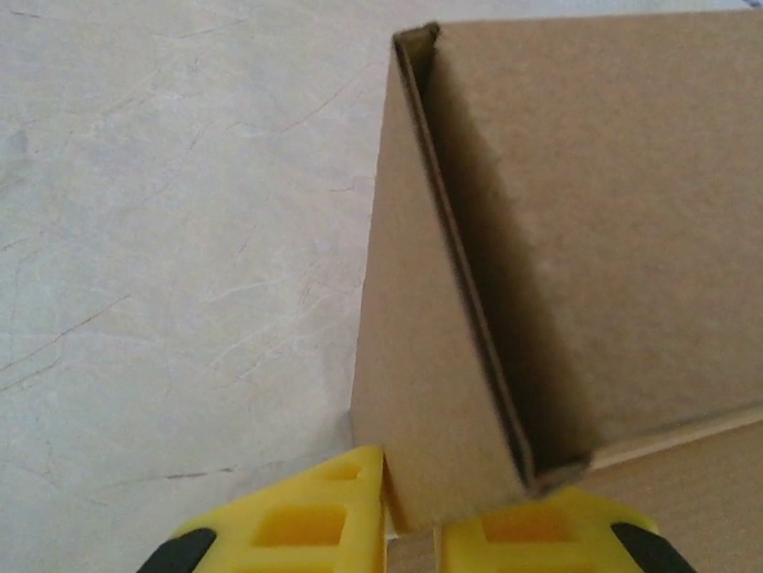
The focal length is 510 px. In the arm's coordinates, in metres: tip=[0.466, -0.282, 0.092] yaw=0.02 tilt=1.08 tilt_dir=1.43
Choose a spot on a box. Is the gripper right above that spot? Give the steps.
Box: at (622, 202)
Where the gripper would land: (410, 474)
Error right in the image ≈ -0.003 m
Error up in the image ≈ 0.004 m
Image right, in the arm's axes = (cos(yaw), sin(yaw)) = (cos(0.02), sin(0.02)) = (1.000, 0.020)
Image up, in the arm's axes = (-sin(yaw), cos(yaw)) = (-0.020, 1.000)
Move = error right * image right + error up * image up = -0.003 * (1.000, 0.020) + 0.004 * (-0.020, 1.000) = (-0.003, 0.004) m
Target = tip + move = (0.466, -0.282) + (-0.003, 0.004) = (0.463, -0.278) m
Distance to move = sqrt((-0.003)^2 + 0.004^2) = 0.005 m
Lined up (within 0.02 m)? 0.005 < 0.02, so yes
